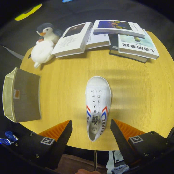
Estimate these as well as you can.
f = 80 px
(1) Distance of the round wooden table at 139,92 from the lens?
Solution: 25.6cm.
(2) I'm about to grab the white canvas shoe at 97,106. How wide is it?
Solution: 7.3cm.
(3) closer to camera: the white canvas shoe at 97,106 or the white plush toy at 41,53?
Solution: The white canvas shoe.
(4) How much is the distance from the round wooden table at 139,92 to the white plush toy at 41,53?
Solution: 47.9cm.
